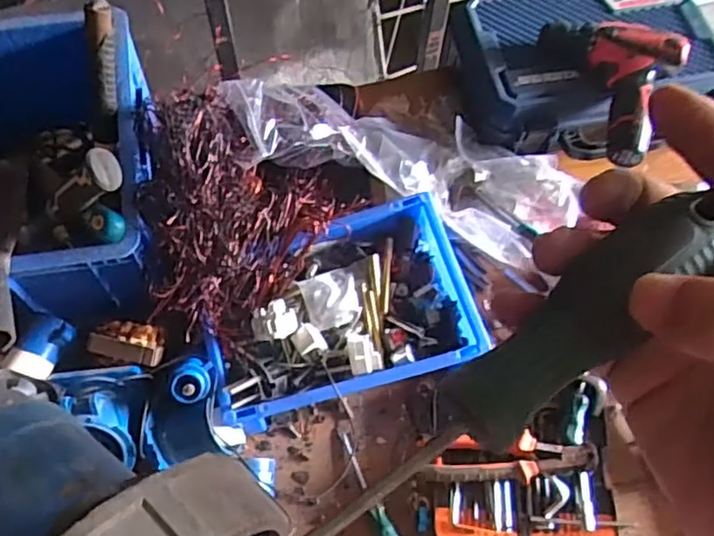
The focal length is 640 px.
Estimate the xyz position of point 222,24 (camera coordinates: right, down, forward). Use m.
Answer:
(-0.204, -0.367, 0.993)

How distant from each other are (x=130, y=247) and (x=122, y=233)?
0.016m

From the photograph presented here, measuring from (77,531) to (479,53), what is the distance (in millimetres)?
901

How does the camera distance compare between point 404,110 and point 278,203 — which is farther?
point 404,110

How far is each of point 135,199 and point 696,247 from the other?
2.016ft

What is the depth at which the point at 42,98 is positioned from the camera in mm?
939

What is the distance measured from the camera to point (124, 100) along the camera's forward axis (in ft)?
2.466

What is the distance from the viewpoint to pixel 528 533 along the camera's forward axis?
0.709m

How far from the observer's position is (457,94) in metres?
0.993

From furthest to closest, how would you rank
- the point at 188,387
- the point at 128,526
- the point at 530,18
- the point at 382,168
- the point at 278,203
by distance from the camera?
the point at 530,18 → the point at 382,168 → the point at 278,203 → the point at 188,387 → the point at 128,526

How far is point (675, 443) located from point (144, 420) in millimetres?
589

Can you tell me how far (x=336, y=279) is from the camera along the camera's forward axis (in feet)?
2.540

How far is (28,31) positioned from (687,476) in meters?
0.869

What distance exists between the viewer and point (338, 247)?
2.603 ft

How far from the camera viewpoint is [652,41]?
2.867 feet

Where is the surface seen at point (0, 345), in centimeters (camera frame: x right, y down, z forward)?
(-31.7, 6.9, 55.9)

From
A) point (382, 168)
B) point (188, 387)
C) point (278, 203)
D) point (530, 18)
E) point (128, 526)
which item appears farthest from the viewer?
point (530, 18)

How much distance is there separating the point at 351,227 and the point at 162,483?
2.026 feet

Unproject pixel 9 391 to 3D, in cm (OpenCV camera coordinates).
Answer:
(-36.8, 13.0, 66.1)

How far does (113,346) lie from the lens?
71.3 centimetres

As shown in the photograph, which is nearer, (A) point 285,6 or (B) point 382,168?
(B) point 382,168

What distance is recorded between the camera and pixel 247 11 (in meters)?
1.216
